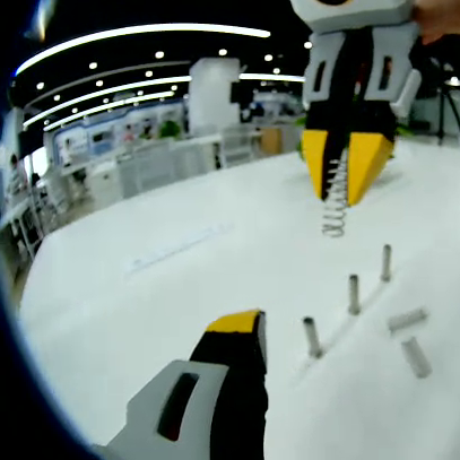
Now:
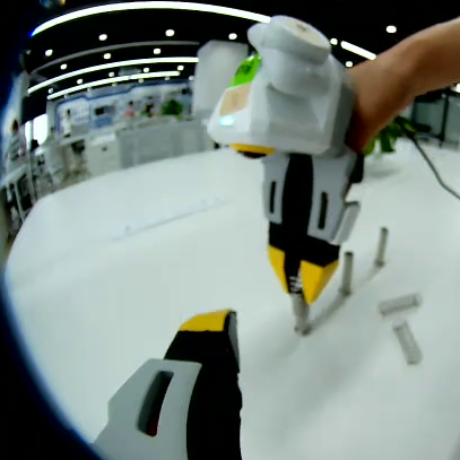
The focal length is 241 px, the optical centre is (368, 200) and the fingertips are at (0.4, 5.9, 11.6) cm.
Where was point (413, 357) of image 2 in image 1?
[422, 371]
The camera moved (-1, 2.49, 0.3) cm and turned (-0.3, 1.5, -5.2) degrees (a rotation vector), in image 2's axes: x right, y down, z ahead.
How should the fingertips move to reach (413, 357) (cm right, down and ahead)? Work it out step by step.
Same point in image 1: (422, 371)
Lens distortion: too large to triangulate
Depth: about 19.5 cm
Right of the camera: about 4.4 cm
Down from the camera: about 15.3 cm
From the fingertips = (right, down, depth) - fingertips = (4.4, 15.3, 19.5) - (0.4, 5.9, 11.6) = (4.0, 9.4, 7.9) cm
Between the fingers? no
